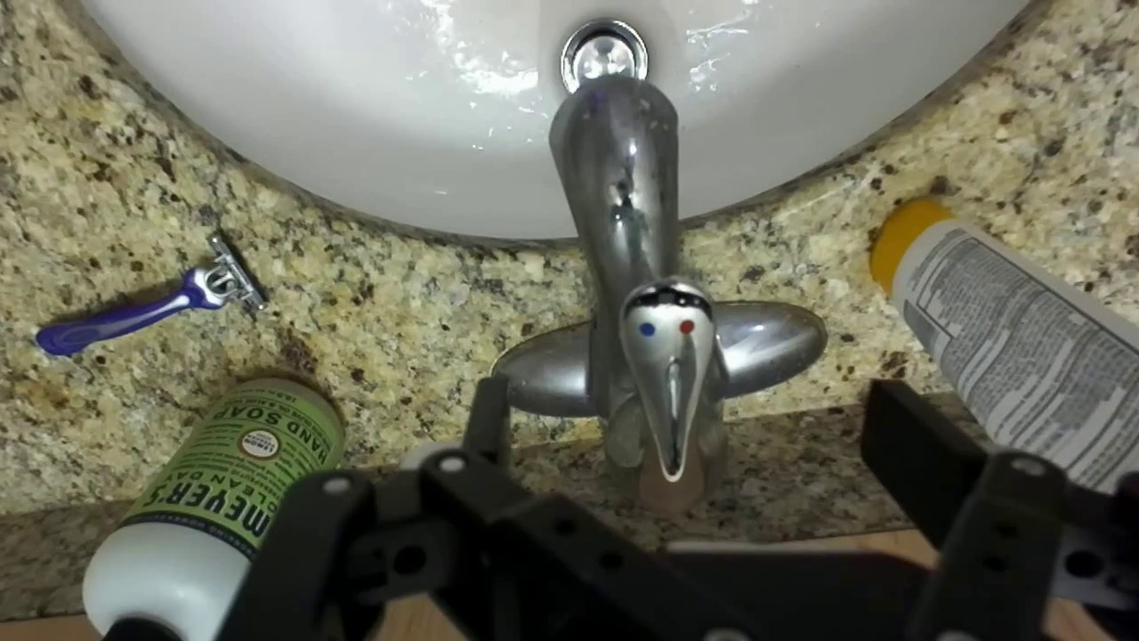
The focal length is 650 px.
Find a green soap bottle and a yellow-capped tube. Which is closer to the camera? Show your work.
Green soap bottle: pixel (241, 471), depth ≈ 27.5 cm
Yellow-capped tube: pixel (1023, 347), depth ≈ 19.7 cm
Compare the depths: 19.7 < 27.5
Closer to the camera: yellow-capped tube
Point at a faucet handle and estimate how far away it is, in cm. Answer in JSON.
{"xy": [671, 373], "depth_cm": 17.7}
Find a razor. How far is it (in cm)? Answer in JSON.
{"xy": [133, 317], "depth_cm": 29.4}
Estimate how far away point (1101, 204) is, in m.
0.269
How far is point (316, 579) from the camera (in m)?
0.087
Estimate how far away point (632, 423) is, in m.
0.257
